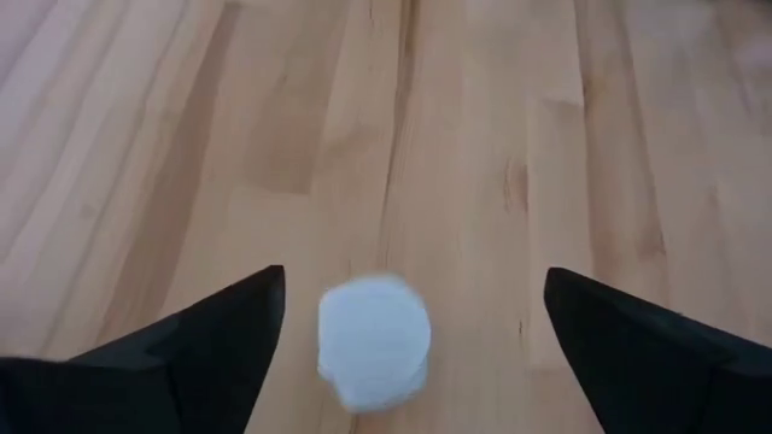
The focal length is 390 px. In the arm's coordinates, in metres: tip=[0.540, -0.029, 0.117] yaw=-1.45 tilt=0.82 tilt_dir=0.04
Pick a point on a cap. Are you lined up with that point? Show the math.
Cap: at (375, 359)
Spot straight below the gripper: (410, 314)
Gap right in the image ≈ -0.012 m
Gap up in the image ≈ -0.015 m
Image right, in the arm's axes = (cos(yaw), sin(yaw)) = (cos(-1.45), sin(-1.45)) = (0.121, -0.993)
Image up, in the arm's axes = (-sin(yaw), cos(yaw)) = (0.993, 0.121)
Move = gap right * image right + gap up * image up = -0.012 * (0.121, -0.993) + (-0.015) * (0.993, 0.121) = (-0.016, 0.010) m
Goal = tip + move = (0.540, -0.029) + (-0.016, 0.010) = (0.524, -0.019) m
Distance to move = sqrt((-0.016)^2 + 0.010^2) = 0.019 m
Lined up (within 0.02 m)? 0.019 < 0.02, so yes
